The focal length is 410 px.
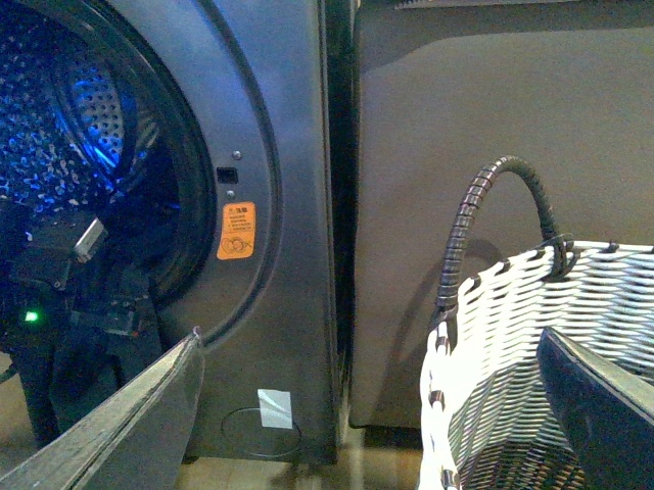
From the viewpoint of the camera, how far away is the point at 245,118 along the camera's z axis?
0.33 m

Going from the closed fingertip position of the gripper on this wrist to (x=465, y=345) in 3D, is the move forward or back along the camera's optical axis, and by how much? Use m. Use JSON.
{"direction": "forward", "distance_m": 0.189}

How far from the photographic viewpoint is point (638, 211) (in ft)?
1.20

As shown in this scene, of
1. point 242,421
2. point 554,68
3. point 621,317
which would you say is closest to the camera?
point 554,68

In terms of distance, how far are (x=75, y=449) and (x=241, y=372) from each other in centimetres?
44.2

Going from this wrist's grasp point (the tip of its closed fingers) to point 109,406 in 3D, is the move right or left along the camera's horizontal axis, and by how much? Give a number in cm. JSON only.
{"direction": "left", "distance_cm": 4.6}

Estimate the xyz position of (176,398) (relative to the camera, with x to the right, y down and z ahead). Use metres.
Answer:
(-0.033, 0.032, 0.088)

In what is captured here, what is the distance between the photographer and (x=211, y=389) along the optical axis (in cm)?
50.8

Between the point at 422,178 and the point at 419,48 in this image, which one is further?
the point at 422,178

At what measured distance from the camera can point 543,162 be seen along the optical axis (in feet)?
1.14

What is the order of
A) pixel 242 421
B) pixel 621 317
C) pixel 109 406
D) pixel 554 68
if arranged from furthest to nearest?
pixel 242 421
pixel 621 317
pixel 554 68
pixel 109 406

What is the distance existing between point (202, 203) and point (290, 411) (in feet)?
0.96

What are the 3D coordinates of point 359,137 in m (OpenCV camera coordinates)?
(0.028, -0.099, 0.357)

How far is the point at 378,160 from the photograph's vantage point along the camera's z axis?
365 millimetres

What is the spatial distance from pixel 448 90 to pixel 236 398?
424 mm

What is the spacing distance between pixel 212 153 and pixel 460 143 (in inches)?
8.43

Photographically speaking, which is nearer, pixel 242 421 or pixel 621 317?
pixel 621 317

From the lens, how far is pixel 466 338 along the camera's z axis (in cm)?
28.8

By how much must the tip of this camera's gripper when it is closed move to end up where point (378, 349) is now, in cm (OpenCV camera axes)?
(5.2, 9.5, 37.9)

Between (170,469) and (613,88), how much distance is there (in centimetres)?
38.3

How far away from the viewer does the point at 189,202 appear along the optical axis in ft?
1.26

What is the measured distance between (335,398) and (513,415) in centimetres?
20.1

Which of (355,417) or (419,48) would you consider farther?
(355,417)

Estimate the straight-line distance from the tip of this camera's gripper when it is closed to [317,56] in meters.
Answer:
0.26

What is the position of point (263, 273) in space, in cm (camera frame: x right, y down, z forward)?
(-6.5, 2.3, 41.0)

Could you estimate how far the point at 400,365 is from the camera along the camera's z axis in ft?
1.60

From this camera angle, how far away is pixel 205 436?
1.860 feet
